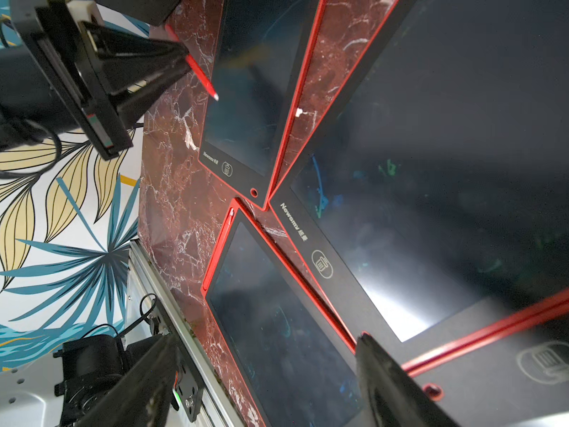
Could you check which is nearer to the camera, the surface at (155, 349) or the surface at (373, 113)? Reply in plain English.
Looks like the surface at (155, 349).
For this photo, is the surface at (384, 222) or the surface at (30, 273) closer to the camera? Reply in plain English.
The surface at (384, 222) is nearer the lens.
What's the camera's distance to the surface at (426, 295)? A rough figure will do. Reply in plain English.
Somewhere near 136 millimetres.
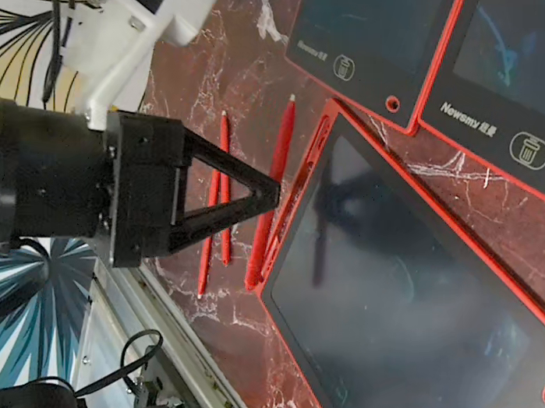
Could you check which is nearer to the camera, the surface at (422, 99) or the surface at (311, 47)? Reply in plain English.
Looks like the surface at (422, 99).
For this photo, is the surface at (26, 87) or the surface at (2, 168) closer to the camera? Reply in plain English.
The surface at (2, 168) is nearer the lens.
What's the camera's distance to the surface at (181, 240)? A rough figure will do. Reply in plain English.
Somewhere near 303 millimetres.
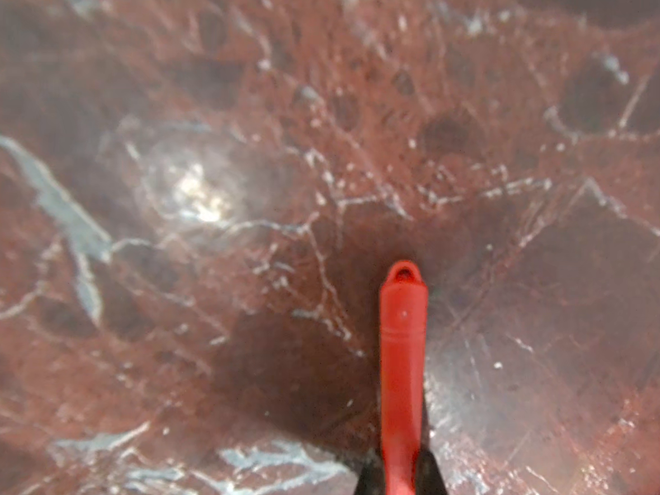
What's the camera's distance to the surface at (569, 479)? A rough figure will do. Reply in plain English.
Somewhere near 95 millimetres.
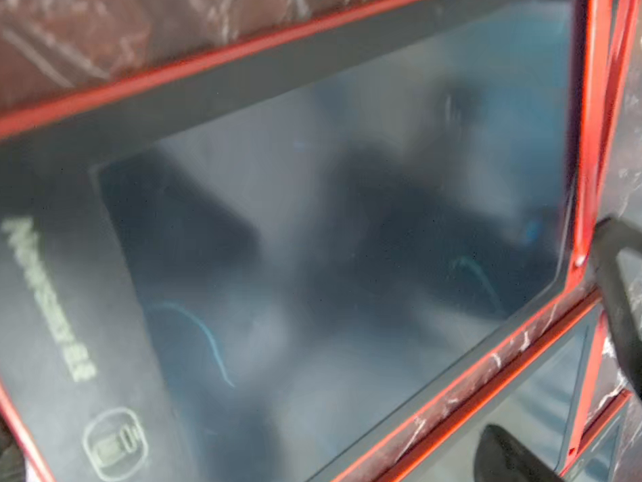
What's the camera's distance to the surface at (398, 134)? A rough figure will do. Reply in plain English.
Somewhere near 123 millimetres.
